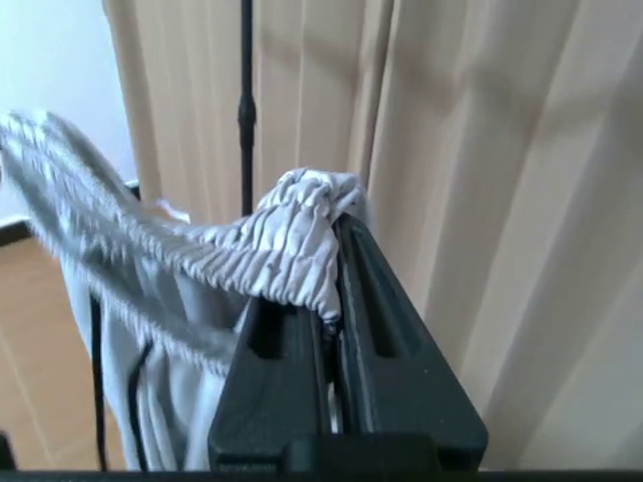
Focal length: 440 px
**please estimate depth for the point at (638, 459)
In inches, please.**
approximately 32.8 in

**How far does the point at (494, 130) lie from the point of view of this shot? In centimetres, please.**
approximately 72.5 cm

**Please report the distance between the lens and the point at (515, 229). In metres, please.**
approximately 0.798 m

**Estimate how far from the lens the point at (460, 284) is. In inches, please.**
approximately 35.5 in

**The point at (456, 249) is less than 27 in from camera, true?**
no

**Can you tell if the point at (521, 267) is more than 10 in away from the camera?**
yes

